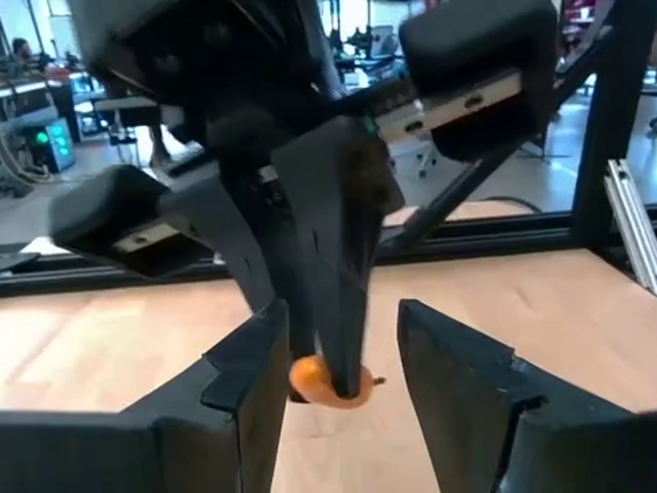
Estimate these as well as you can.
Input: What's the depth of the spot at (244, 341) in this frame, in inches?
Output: 3.2 inches.
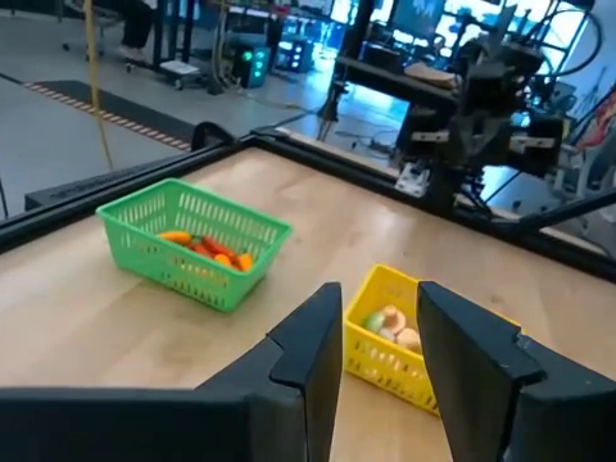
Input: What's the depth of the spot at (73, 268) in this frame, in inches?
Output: 15.3 inches.
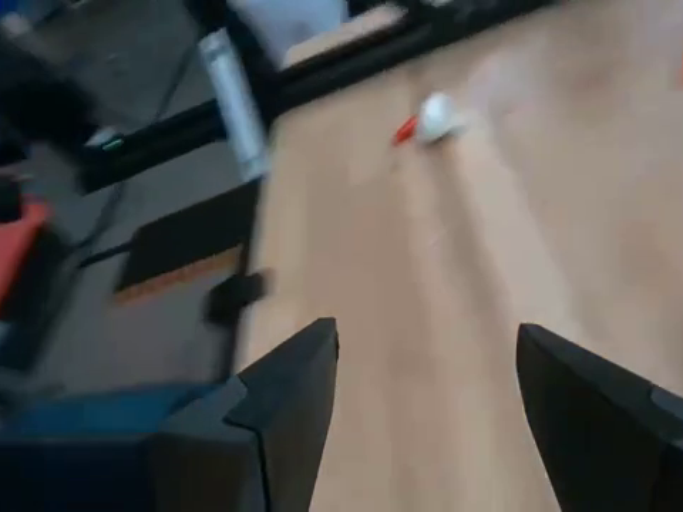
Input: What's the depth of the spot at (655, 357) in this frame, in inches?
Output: 8.3 inches.
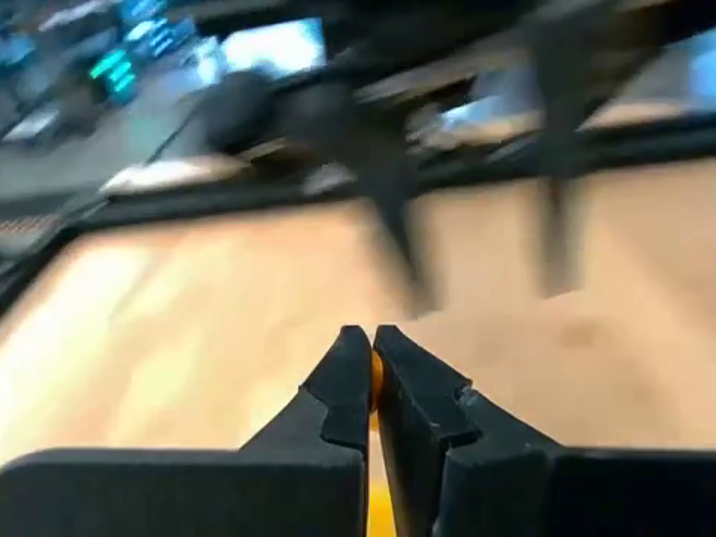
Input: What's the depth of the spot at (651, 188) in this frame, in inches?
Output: 17.8 inches.
